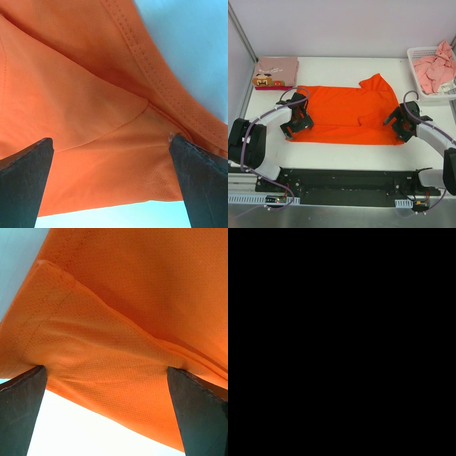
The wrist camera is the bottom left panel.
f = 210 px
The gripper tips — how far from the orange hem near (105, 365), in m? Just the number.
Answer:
0.009
